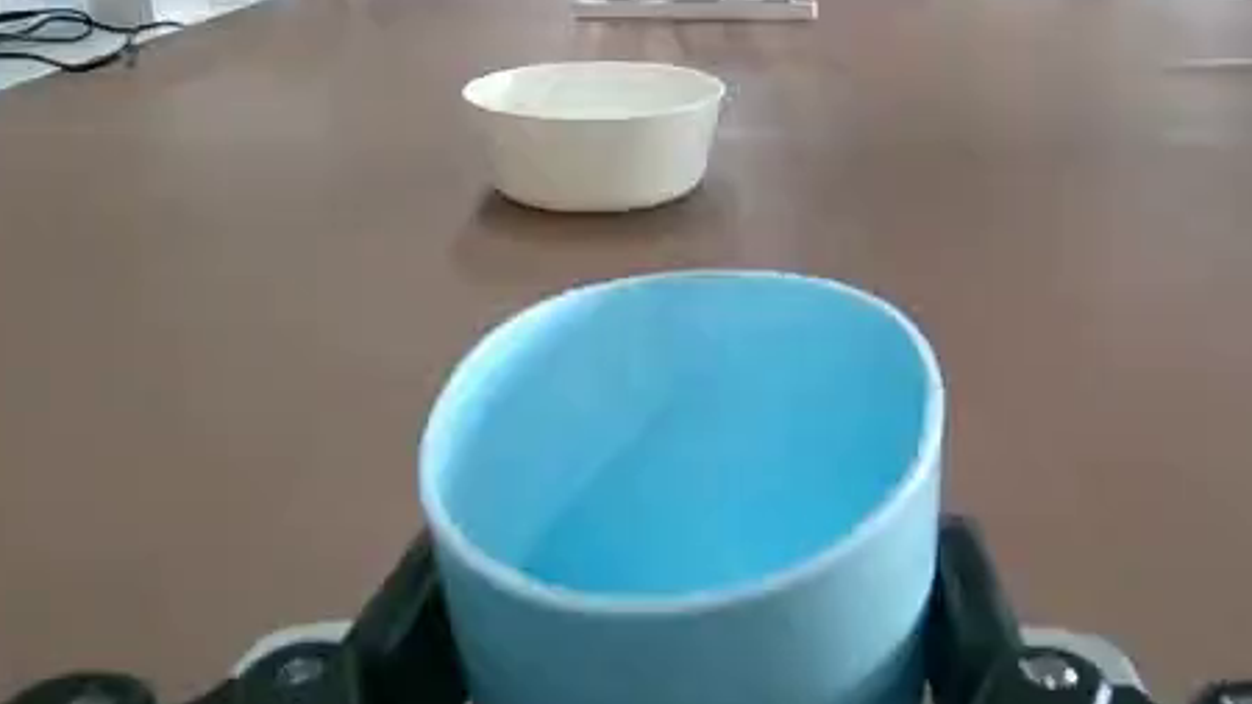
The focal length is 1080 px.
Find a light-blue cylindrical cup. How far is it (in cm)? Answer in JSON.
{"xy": [685, 466], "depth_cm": 17.6}
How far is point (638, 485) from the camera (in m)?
0.175
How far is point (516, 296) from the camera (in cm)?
38.4
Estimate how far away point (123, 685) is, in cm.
10.3
